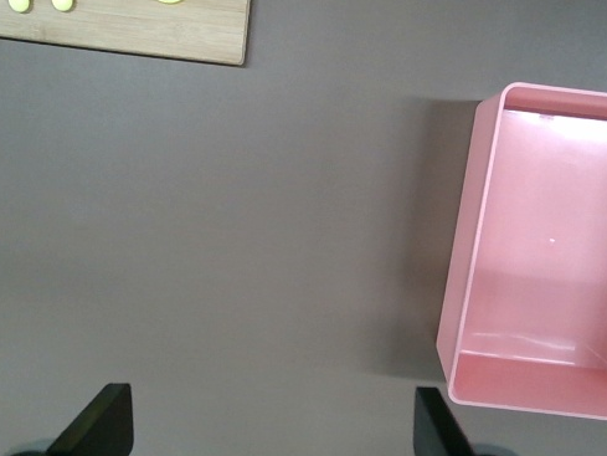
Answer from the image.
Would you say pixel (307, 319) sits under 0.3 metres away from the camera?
no
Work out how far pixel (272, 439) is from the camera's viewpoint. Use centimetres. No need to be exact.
62 centimetres
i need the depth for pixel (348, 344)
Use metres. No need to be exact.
0.59 metres
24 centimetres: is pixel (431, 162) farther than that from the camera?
yes
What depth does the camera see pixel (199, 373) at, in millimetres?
603 millimetres
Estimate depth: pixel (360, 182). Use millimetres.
548 millimetres
